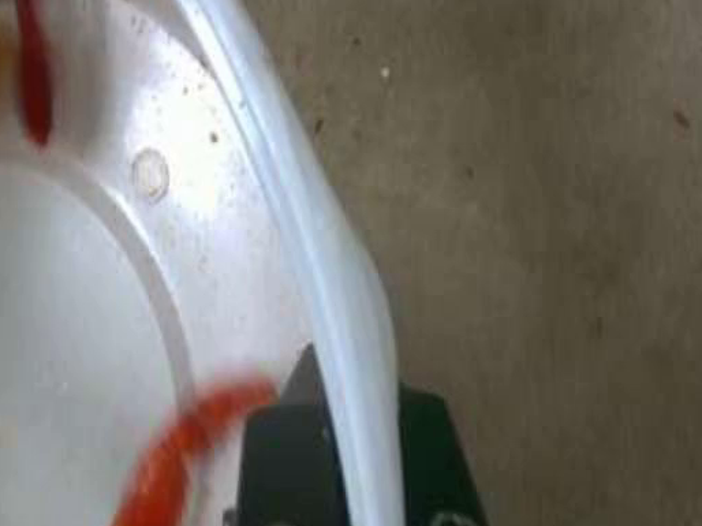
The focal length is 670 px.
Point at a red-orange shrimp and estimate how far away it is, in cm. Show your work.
Position in the image: (145, 523)
Edges: (133, 478), (184, 512)
Size in the image = sqrt((184 - 133)^2 + (512 - 478)^2) = 61 px
Physical size ≈ 1.7 cm
Depth = focal length * physical size / size in the image = 670 * 1.7 / 61 = 18.7 cm
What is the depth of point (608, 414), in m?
0.679
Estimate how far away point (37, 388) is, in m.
0.198
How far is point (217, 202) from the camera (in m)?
0.180
